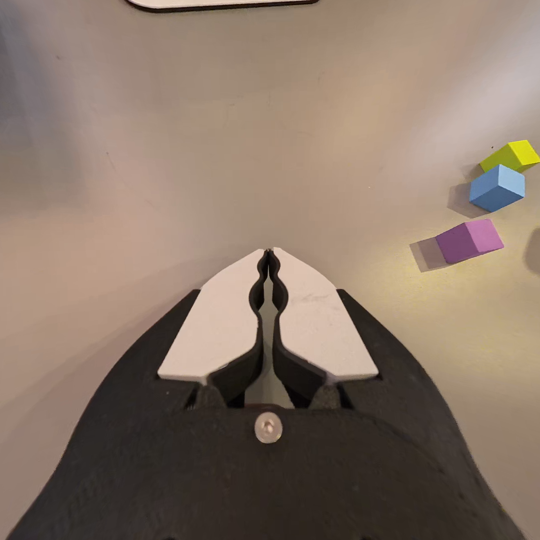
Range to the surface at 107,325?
0.135 m
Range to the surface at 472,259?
0.193 m
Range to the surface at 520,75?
0.292 m
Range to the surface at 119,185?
0.162 m
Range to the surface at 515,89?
0.280 m
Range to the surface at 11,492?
0.108 m
